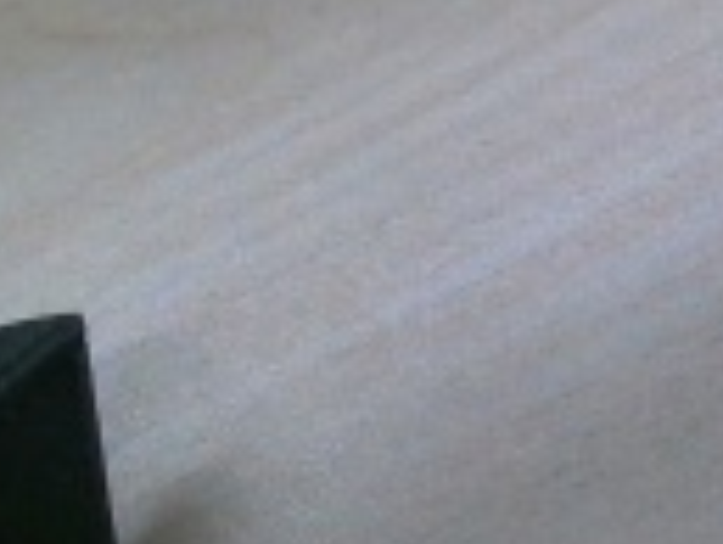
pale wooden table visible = YES
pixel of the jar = no jar visible
